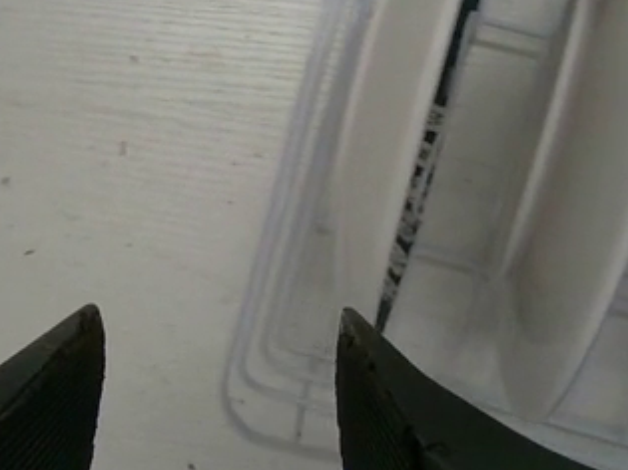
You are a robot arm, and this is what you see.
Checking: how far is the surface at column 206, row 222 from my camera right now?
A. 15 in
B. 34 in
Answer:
A
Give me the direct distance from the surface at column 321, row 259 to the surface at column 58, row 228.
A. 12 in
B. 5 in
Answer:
B
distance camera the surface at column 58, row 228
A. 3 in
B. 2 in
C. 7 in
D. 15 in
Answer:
D
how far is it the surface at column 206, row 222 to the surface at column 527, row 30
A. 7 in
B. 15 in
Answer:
A
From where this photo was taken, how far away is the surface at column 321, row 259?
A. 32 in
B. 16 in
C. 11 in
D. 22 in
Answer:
B
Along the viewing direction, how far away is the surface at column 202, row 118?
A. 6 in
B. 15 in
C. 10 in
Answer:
B
